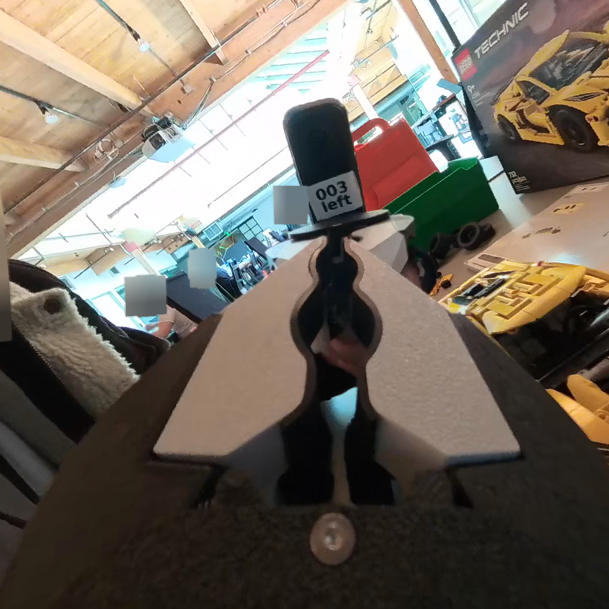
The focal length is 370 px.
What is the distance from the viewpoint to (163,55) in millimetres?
4475

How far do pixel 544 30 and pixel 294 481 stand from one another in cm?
57.0

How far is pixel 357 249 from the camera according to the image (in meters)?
0.122

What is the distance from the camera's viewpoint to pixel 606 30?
1.132ft

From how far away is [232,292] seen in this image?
15.158ft

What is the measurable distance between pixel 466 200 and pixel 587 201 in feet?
0.744

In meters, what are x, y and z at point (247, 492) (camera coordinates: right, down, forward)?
(-0.008, 0.029, 0.061)

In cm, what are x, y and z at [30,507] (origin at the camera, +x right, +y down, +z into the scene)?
(-19.1, 14.3, 29.8)

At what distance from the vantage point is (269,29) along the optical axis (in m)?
4.767

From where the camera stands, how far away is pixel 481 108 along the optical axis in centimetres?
57.4

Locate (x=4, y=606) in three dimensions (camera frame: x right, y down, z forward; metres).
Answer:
(-0.037, 0.038, 0.054)

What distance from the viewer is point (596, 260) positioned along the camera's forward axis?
0.292 metres

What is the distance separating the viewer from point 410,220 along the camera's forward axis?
21.0cm

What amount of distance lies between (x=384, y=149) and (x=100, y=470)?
125.7 centimetres

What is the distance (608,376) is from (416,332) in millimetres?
150

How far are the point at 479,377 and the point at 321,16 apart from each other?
608.2cm

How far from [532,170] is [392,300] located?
61.0 centimetres

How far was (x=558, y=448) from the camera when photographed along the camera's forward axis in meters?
0.062
